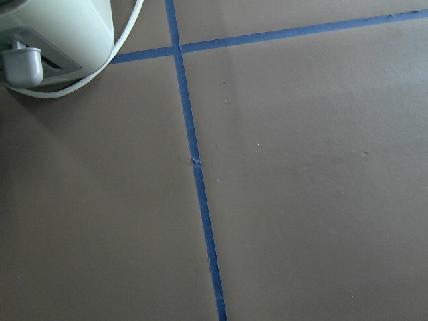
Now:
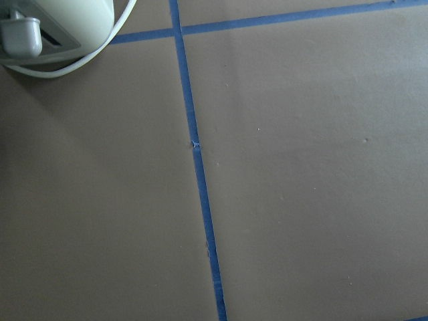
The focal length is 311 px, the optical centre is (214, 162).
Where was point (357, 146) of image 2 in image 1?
[357, 160]
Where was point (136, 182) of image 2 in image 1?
[138, 200]
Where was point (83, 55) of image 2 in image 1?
[84, 76]
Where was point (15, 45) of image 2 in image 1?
[16, 75]
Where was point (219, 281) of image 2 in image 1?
[221, 297]
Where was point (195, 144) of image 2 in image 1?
[195, 160]
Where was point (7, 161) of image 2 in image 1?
[10, 181]
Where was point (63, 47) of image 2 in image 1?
[64, 70]
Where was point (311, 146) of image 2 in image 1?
[311, 160]
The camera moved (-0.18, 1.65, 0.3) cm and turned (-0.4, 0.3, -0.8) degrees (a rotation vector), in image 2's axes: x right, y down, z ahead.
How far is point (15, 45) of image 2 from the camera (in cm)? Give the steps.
In image 1: (16, 75)
Lens distortion: small
With the camera's turn undone = (16, 75) rotated by (0.4, -0.3, 0.8) degrees = (15, 70)
Parallax in y = 70 − 45 = 25 px
Pixels from centre = 70 − 162 = -92 px
Depth = (focal length × move down − pixels from centre × move ahead) / parallax = (311 × 1.65 − (-92) × 0.3) / 25 = (513.15 − (-27.6)) / 25 = 540.75 / 25 = 21.6 cm
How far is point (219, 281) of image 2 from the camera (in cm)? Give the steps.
In image 1: (221, 297)
Lens distortion: small
With the camera's turn undone = (221, 297) rotated by (0.4, -0.3, 0.8) degrees = (217, 294)
Parallax in y = 294 − 281 = 13 px
Pixels from centre = 294 − 162 = 132 px
Depth = (focal length × move down − pixels from centre × move ahead) / parallax = (311 × 1.65 − 132 × 0.3) / 13 = (513.15 − 39.6) / 13 = 473.55 / 13 = 36.4 cm
